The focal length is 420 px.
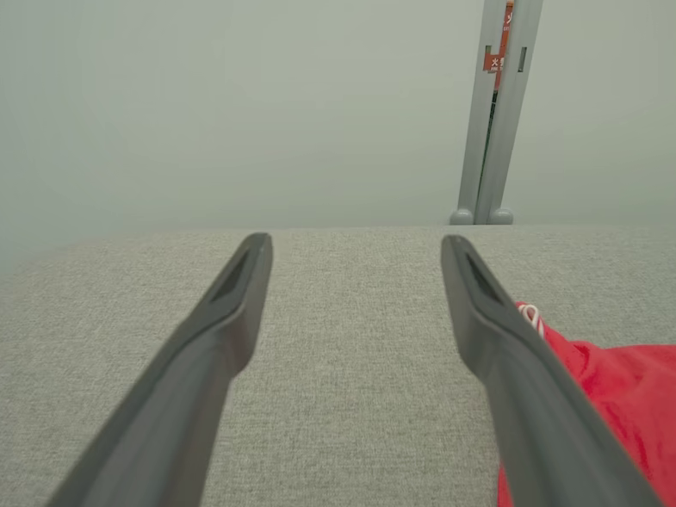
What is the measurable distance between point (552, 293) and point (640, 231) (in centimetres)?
17.2

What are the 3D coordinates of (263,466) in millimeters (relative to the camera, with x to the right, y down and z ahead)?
(-35, 101, 205)

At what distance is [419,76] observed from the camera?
597 millimetres

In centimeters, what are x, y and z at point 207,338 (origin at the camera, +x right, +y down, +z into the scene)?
(-2.2, 1.5, 7.4)

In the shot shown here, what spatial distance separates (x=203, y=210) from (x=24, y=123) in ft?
0.998

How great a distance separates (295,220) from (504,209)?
1.180ft

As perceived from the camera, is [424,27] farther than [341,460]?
Yes

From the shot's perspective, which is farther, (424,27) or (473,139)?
(473,139)

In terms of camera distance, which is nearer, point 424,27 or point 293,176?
point 424,27

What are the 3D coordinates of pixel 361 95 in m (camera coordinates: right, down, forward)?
(0.035, -0.237, 0.613)

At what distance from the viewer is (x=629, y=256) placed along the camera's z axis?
0.355 m

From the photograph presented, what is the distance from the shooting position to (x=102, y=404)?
9.41 inches

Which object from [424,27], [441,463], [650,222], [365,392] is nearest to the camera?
[441,463]

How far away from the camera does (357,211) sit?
2.359ft

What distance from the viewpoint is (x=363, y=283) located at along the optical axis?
0.322 metres

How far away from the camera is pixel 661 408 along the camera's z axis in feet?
0.621

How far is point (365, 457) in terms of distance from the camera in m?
0.208

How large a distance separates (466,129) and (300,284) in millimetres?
445

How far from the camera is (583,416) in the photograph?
0.063 meters

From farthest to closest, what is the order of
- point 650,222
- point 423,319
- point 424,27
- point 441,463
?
point 650,222 → point 424,27 → point 423,319 → point 441,463

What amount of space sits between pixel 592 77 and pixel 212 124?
57.4 cm

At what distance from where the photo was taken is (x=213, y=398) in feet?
0.238

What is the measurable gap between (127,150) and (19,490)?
22.57 inches
